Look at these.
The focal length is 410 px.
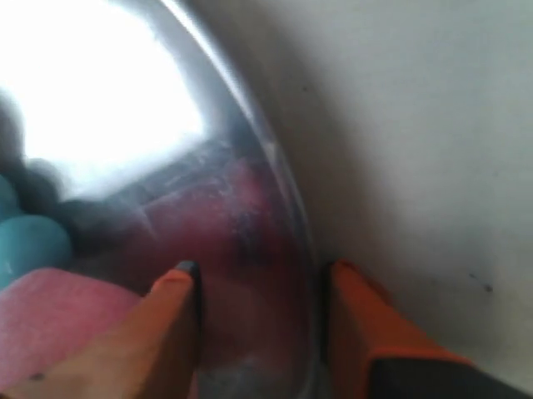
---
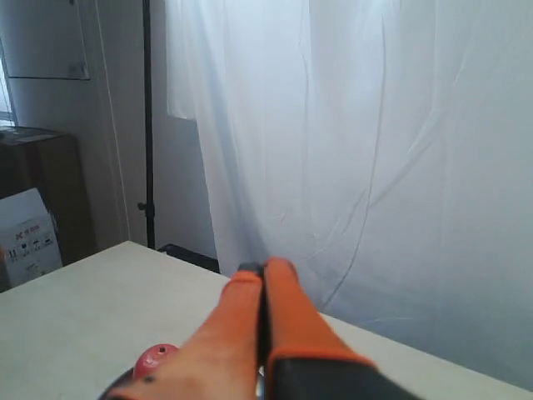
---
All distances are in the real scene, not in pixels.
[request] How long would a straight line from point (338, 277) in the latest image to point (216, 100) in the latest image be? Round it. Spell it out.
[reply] fifty-five centimetres
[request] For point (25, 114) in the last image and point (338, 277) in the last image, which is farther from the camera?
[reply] point (25, 114) in the last image
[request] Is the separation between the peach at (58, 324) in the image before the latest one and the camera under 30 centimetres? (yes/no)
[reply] yes
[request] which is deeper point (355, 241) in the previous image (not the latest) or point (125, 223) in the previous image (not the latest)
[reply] point (125, 223) in the previous image (not the latest)
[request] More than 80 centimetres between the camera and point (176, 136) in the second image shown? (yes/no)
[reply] yes
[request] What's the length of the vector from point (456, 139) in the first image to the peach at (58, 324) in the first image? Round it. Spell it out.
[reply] ten centimetres
